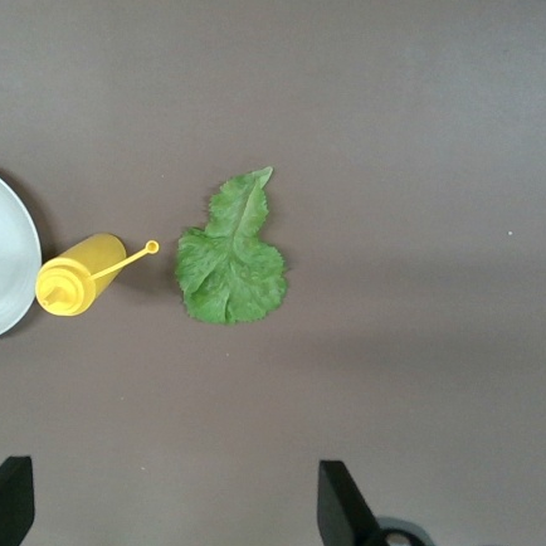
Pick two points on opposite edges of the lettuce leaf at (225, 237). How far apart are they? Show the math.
Real size ≈ 14.3 cm
Endpoints: (219, 188), (237, 323)
Size in pixels = √((237 − 219)² + (323 − 188)²) = 136 px
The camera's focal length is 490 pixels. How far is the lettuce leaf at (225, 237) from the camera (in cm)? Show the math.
Depth = focal length × real size ÷ size in pixels = 490 × 14.3 ÷ 136 = 51.5 cm
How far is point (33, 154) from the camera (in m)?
0.489
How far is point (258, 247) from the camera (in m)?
0.487
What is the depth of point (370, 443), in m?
0.571
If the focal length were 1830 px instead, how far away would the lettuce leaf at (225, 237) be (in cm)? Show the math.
Depth = focal length × real size ÷ size in pixels = 1830 × 14.3 ÷ 136 = 192.4 cm
